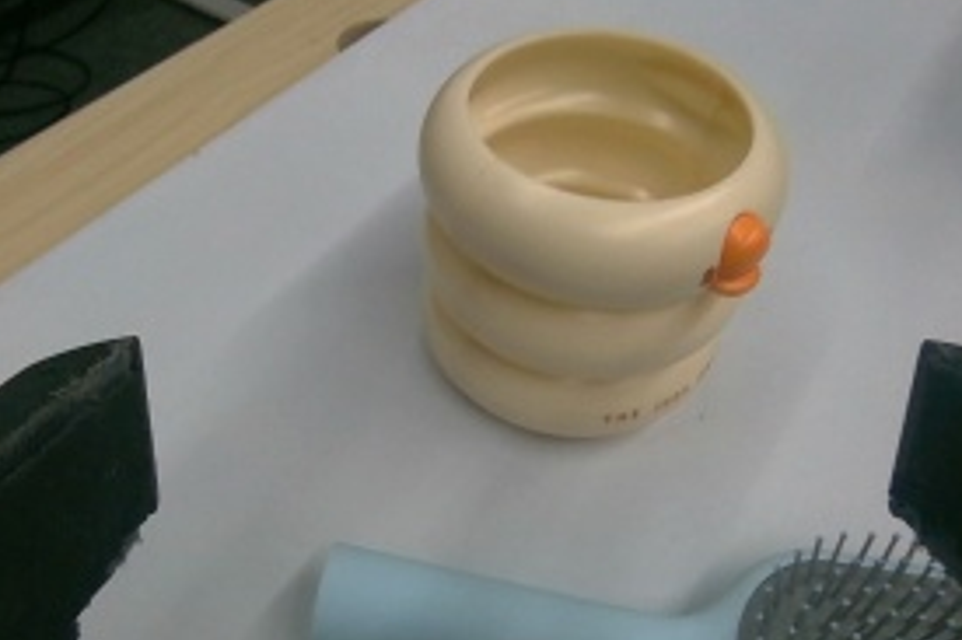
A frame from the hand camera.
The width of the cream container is 4 inches.
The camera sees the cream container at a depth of 10 inches.
